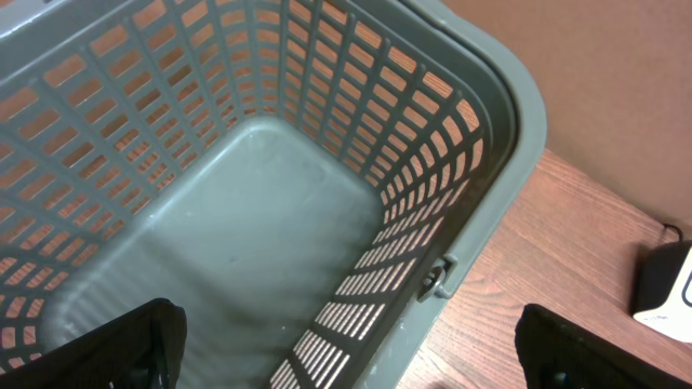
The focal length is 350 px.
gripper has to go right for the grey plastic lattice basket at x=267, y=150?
No

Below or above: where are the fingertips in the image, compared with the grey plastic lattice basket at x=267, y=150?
Below

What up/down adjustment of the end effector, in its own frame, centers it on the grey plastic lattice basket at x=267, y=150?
Down 7.9 cm

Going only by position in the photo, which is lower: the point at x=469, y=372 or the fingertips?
The point at x=469, y=372

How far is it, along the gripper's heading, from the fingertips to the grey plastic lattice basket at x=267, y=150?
37.2 cm

